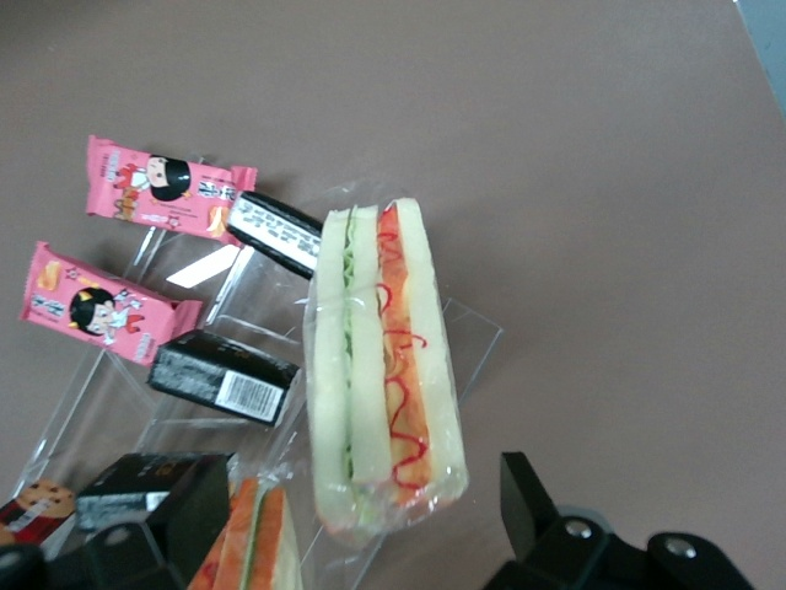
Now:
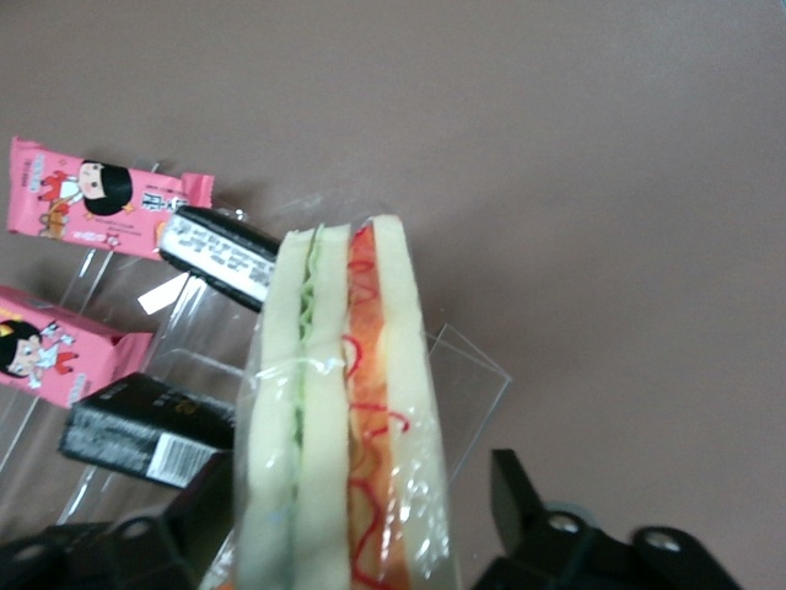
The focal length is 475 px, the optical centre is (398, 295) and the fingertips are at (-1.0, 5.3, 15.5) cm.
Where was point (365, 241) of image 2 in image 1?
[390, 218]
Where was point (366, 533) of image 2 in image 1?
[399, 408]
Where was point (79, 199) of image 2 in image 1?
[146, 187]
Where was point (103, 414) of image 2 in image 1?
[182, 355]
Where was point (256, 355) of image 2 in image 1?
[313, 297]
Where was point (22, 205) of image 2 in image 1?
[100, 192]
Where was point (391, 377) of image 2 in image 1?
[413, 313]
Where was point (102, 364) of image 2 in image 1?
[164, 325]
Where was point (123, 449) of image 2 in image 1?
[197, 382]
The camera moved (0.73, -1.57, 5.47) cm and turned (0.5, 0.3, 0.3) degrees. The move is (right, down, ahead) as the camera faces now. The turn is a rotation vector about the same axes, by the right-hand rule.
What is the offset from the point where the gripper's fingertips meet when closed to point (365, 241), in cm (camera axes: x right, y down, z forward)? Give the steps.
Match in image 1: (390, 218)
Lens distortion: small
With the camera's turn undone = (390, 218) rotated by (-0.5, -0.3, -0.3) degrees = (387, 222)
Parallax in x = 387 - 365 = 22 px
Pixels from centre = 387 - 398 = -11 px
Depth = (focal length * move right - pixels from centre * move ahead) / parallax = (475 * 0.73 - (-11) * 5.47) / 22 = (346.75 - (-60.17)) / 22 = 406.92 / 22 = 18.5 cm
Right of the camera = (x - centre x) * depth / focal length = (365 - 398) * 18.5 / 475 = -1.3 cm
Down from the camera = (y - centre y) * depth / focal length = (241 - 295) * 18.5 / 475 = -2.1 cm
From the fingertips = (right, down, depth) - fingertips = (-1.3, -2.1, 18.5) - (-1.0, 5.3, 15.5) = (-0.3, -7.4, 3.0) cm
Between the fingers? no
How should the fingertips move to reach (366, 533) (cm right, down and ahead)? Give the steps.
Match in image 1: (399, 408)
Lens distortion: small
With the camera's turn undone = (399, 408) rotated by (-0.5, -0.3, -0.3) degrees = (397, 412)
Parallax in y = 412 - 533 = -121 px
Pixels from centre = 412 - 295 = 117 px
Depth = (focal length * move down - pixels from centre * move ahead) / parallax = (475 * (-1.57) - 117 * 5.47) / (-121) = (-745.75 - 639.99) / (-121) = -1385.74 / (-121) = 11.5 cm
Right of the camera = (x - centre x) * depth / focal length = (366 - 398) * 11.5 / 475 = -0.8 cm
Down from the camera = (y - centre y) * depth / focal length = (533 - 295) * 11.5 / 475 = 5.8 cm
From the fingertips = (right, down, depth) - fingertips = (-0.8, 5.8, 11.5) - (-1.0, 5.3, 15.5) = (0.2, 0.5, -4.0) cm
Between the fingers? maybe
